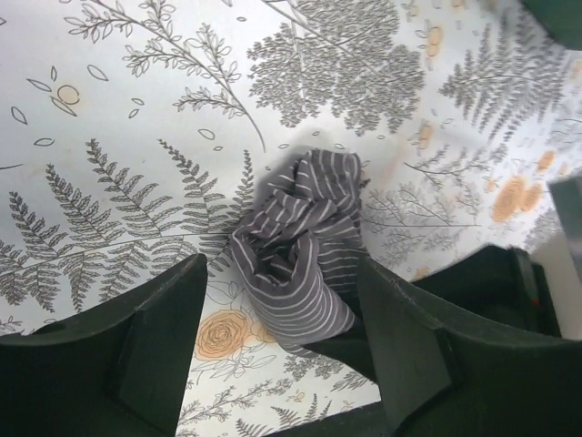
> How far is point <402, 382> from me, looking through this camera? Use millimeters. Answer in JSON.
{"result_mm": 94}
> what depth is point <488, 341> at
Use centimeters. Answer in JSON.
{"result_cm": 6.1}
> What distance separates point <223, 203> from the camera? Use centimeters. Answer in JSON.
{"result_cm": 19.2}
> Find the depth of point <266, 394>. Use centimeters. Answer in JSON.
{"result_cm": 27.9}
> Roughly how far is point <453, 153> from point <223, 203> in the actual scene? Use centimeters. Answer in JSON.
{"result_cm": 18.3}
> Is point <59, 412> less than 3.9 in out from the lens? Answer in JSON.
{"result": true}
